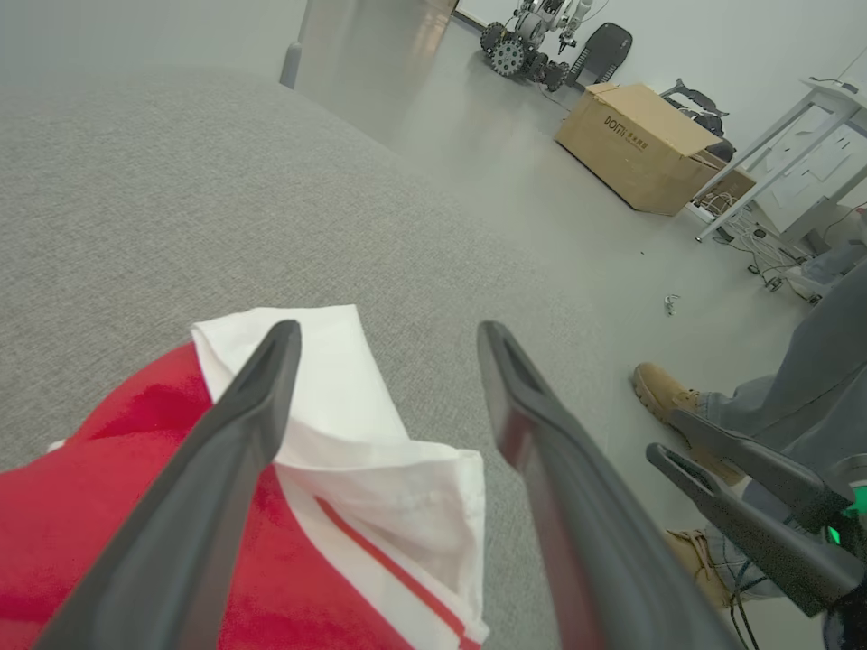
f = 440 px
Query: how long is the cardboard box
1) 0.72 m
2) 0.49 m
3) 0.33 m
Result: 1
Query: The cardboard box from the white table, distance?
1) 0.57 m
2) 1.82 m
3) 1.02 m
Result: 3
